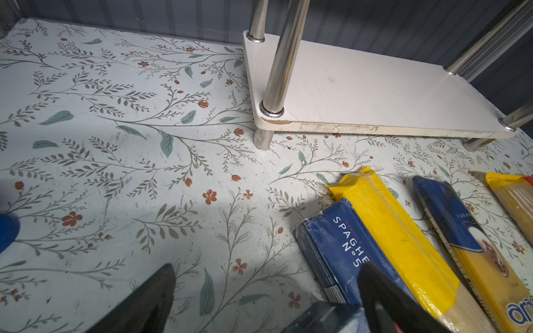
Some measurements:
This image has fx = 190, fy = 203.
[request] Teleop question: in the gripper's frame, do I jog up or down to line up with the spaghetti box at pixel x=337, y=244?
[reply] down
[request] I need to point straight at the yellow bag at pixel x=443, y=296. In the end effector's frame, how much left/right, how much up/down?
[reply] 18.3 cm to the right, 11.1 cm down
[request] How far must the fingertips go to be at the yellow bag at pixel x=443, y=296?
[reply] approximately 22.1 cm
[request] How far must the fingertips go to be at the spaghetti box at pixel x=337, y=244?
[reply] approximately 11.6 cm
